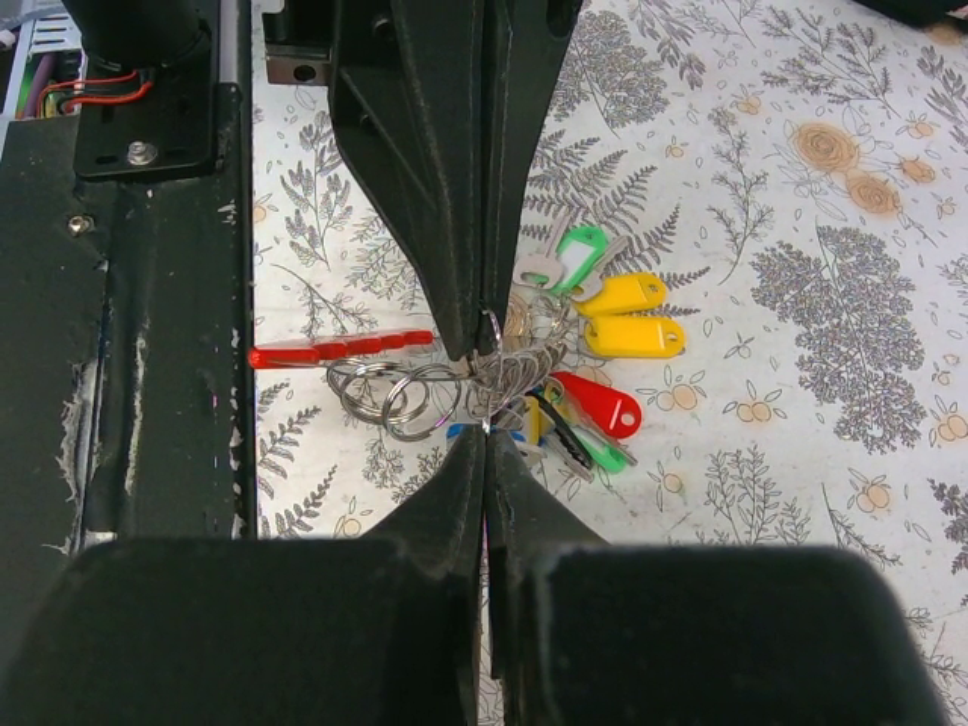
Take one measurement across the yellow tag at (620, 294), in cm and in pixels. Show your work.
Actual size ≈ 3.8 cm
Endpoints: (589, 300), (664, 287)
Apparent size = √((664 − 589)² + (300 − 287)²) = 76 px
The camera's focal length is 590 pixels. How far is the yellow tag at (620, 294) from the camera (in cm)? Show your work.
Distance from the camera = focal length × actual size ÷ apparent size = 590 × 3.8 ÷ 76 = 29.5 cm
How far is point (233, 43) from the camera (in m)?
0.359
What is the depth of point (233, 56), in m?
0.354
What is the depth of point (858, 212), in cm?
33.1
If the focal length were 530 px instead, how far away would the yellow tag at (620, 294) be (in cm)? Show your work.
Distance from the camera = focal length × actual size ÷ apparent size = 530 × 3.8 ÷ 76 = 26.5 cm
